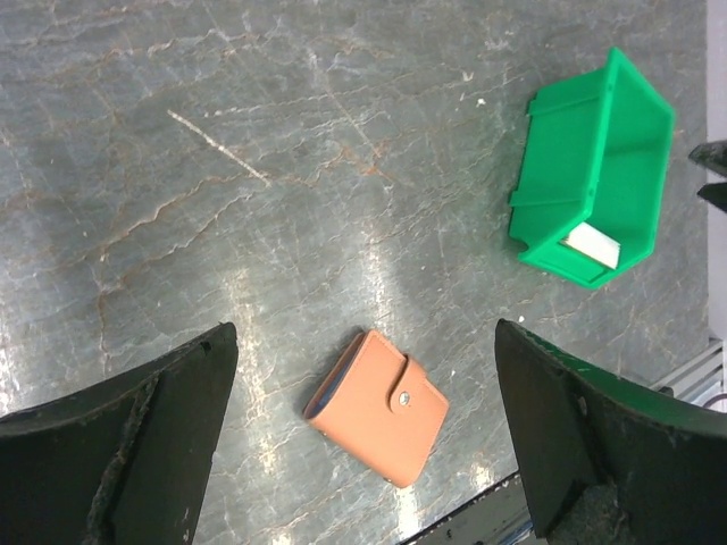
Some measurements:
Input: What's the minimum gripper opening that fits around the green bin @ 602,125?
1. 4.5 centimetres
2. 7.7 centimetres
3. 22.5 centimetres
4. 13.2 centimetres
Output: 4
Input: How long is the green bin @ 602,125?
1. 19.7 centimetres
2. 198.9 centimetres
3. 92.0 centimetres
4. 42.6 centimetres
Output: 1
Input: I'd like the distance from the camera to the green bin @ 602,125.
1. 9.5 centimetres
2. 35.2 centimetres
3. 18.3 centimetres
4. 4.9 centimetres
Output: 2
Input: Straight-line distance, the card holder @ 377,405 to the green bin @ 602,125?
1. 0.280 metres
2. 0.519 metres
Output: 1
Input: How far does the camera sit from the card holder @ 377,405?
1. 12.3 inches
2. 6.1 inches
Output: 1
